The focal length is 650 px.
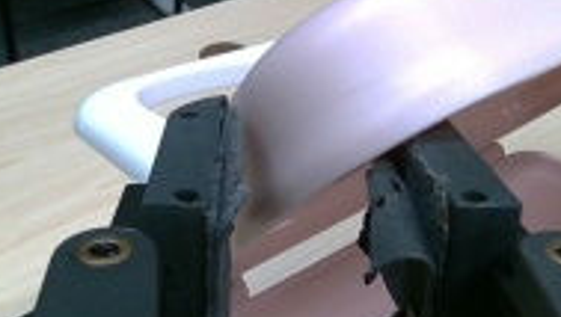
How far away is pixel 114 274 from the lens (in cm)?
6.5

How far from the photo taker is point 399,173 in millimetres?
93

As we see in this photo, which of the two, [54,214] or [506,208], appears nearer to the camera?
[506,208]

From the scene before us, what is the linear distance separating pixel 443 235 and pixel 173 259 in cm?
3.2

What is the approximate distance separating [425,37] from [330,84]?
1.5 cm

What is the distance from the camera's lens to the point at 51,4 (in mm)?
1761

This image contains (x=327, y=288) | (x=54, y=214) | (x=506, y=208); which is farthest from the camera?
(x=54, y=214)

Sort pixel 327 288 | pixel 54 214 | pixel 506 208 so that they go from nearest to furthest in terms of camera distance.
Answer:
pixel 506 208 < pixel 327 288 < pixel 54 214

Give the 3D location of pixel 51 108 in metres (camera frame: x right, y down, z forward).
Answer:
(-0.179, -0.040, 0.493)

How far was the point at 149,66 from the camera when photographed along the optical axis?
0.546 m

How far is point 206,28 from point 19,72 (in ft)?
0.572

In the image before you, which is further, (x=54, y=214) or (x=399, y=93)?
(x=54, y=214)

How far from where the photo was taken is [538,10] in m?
0.099

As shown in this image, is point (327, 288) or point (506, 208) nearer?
point (506, 208)

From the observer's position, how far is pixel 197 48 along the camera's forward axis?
22.57 inches

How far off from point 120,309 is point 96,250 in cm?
1.1

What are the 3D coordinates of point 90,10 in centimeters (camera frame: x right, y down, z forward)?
(-53.2, -41.5, 175.6)

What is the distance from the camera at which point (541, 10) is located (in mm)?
100

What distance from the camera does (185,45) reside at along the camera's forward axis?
1.884ft

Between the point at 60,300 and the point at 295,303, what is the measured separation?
202mm

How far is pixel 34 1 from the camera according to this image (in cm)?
175.9

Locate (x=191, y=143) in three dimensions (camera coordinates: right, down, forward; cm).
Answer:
(-1.3, -0.2, 8.9)
